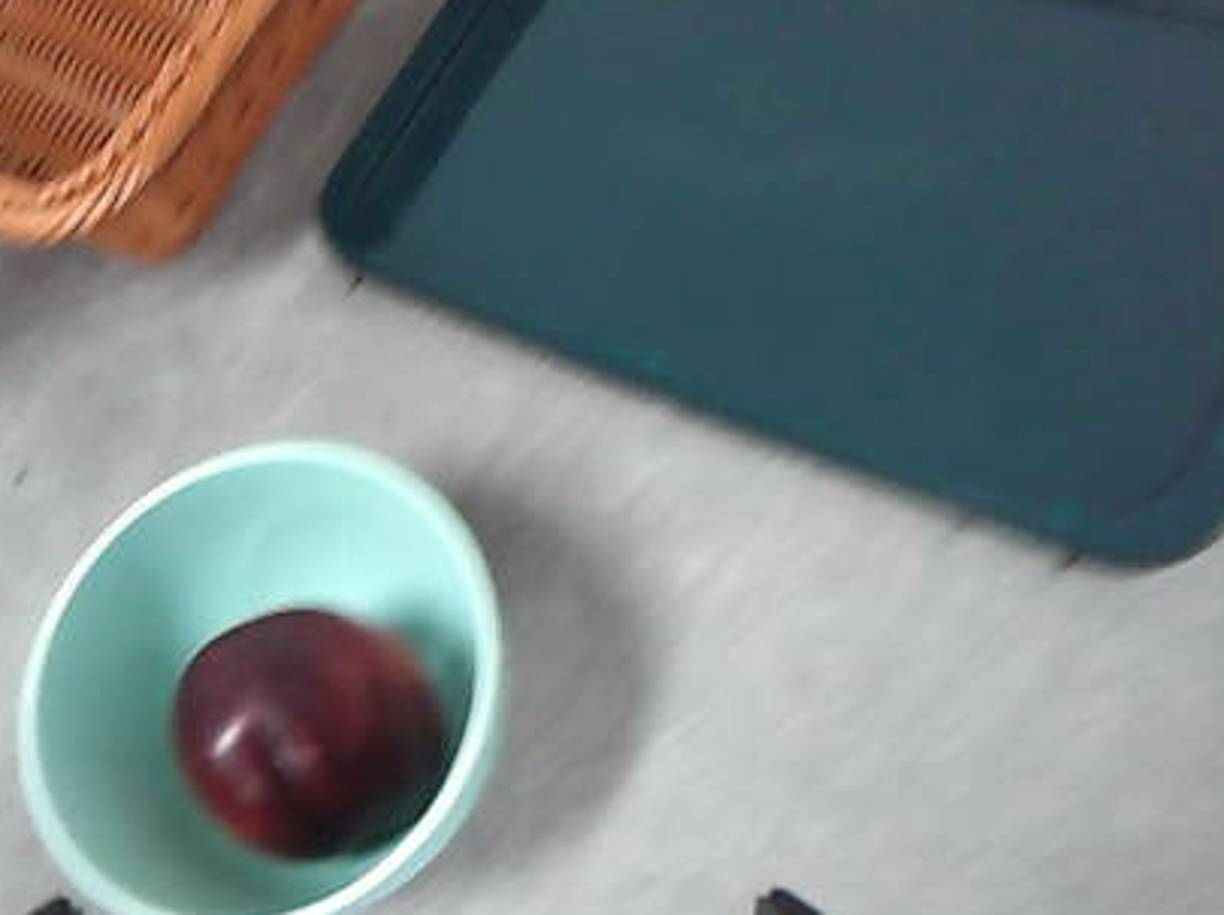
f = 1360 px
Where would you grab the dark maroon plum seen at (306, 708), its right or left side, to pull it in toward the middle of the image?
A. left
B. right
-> B
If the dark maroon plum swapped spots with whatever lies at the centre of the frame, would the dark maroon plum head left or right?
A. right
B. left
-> A
